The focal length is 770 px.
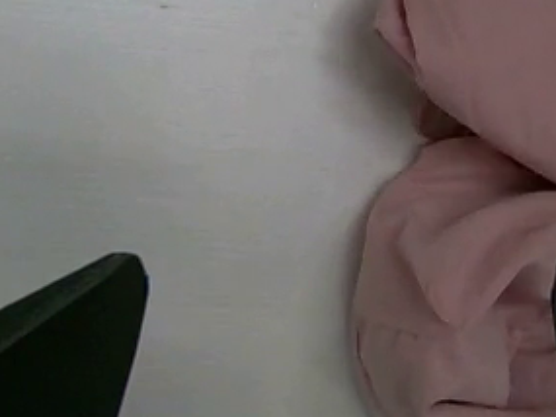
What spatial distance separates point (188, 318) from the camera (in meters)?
0.426

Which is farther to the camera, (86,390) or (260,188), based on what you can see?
(260,188)

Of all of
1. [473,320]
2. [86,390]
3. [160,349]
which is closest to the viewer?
[86,390]

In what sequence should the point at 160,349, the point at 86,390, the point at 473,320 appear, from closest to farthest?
the point at 86,390 → the point at 473,320 → the point at 160,349

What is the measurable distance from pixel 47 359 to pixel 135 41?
0.307m

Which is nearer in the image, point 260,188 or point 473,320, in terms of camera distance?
point 473,320

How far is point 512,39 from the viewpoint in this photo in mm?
371

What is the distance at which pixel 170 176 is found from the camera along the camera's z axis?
16.25 inches

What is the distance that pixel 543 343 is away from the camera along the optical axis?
45.6 cm

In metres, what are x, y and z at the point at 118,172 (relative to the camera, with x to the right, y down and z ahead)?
(-0.081, -0.019, 0.406)

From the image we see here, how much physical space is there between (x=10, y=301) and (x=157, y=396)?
92mm

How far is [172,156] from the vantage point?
0.412m

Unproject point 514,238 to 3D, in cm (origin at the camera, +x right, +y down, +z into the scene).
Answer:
(11.8, 1.5, 37.3)

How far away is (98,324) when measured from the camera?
5.28 inches

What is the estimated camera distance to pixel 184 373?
43.0 cm

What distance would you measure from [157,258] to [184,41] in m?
0.115

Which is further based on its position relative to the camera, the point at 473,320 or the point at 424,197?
the point at 424,197

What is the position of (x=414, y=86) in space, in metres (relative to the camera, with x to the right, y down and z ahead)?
(0.080, -0.071, 0.441)

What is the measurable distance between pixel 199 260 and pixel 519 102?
0.619ft

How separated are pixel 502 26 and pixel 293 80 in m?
0.117

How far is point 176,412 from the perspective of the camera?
17.02 inches

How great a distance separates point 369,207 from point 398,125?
0.166 ft

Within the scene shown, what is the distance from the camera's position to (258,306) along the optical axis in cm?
43.6
